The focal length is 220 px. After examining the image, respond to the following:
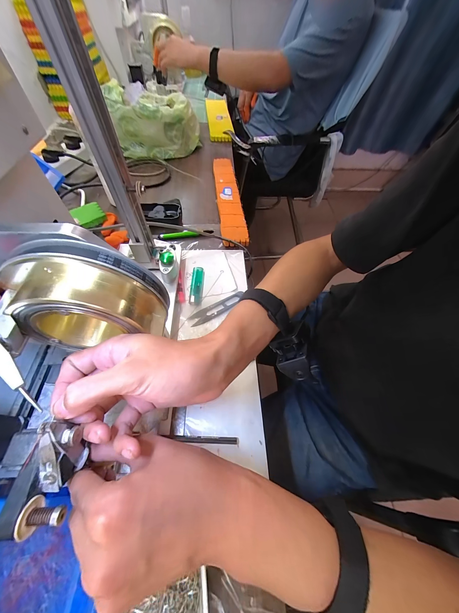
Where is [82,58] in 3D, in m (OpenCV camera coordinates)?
(-0.135, -0.229, 0.199)

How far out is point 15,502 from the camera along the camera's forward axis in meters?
0.126

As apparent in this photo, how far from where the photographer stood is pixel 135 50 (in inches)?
31.50

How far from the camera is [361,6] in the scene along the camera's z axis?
59.9 centimetres

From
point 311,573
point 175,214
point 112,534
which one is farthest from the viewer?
point 175,214

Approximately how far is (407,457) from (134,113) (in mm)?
855

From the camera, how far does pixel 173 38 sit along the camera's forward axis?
671 mm

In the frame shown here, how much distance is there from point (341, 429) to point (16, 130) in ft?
1.962

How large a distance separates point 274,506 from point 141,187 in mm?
364

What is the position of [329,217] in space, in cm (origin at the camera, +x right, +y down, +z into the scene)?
(77.2, -68.6, 165.8)

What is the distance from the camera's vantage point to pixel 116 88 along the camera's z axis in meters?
0.599

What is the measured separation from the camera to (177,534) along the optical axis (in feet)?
0.418

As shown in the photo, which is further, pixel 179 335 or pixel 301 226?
pixel 301 226

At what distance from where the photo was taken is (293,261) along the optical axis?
28.2 cm

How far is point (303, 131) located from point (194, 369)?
1.045 m

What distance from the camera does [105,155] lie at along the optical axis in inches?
9.87

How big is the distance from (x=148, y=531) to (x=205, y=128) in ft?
3.109

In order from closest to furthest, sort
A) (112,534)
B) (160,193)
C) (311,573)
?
1. (112,534)
2. (311,573)
3. (160,193)

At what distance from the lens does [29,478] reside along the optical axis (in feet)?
0.437

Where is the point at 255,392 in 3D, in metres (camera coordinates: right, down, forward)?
(0.035, 0.115, 0.288)

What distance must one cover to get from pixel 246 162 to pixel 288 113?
0.205m

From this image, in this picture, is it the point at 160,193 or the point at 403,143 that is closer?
the point at 160,193

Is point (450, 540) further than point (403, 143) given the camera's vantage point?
No
